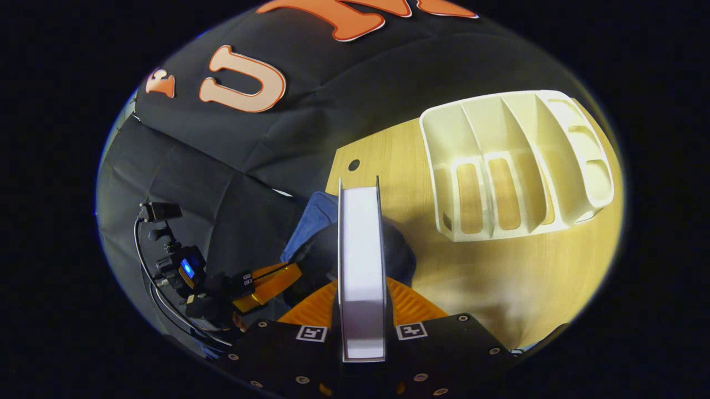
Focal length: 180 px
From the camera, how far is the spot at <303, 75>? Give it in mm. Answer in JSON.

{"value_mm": 310}

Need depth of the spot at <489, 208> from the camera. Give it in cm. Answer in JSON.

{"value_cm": 30.1}

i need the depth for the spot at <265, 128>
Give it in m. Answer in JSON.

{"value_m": 0.507}

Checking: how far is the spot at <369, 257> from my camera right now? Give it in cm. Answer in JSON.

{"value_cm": 11.9}

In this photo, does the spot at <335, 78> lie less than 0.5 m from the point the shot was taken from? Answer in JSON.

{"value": true}

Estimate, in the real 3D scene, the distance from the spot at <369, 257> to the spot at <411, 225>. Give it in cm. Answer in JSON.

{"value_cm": 34.0}

